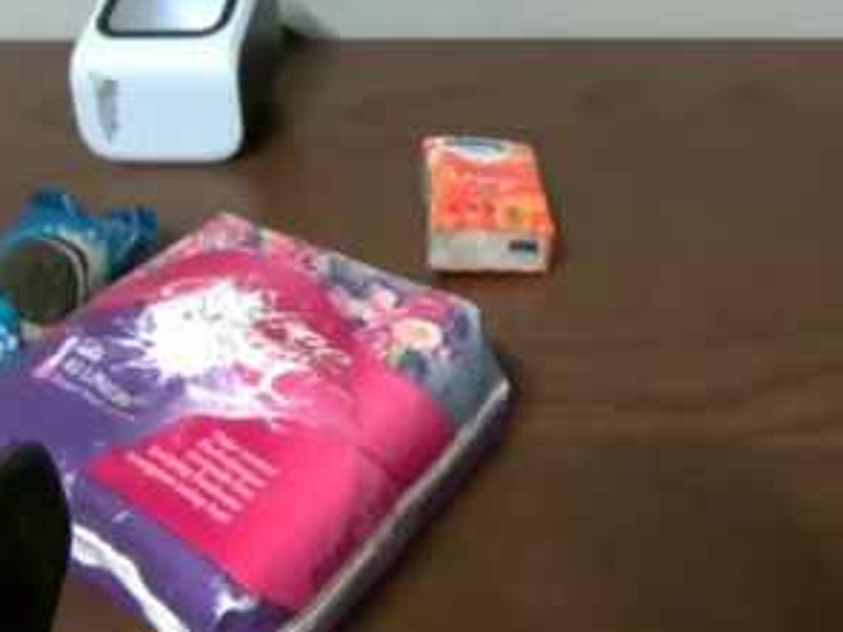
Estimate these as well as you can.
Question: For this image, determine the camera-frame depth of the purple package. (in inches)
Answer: 10.0 inches.

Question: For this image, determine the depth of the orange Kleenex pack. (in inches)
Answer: 15.2 inches.

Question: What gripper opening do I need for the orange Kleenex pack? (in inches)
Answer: 1.9 inches.

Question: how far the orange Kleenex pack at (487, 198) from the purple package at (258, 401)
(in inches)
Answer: 6.0 inches.

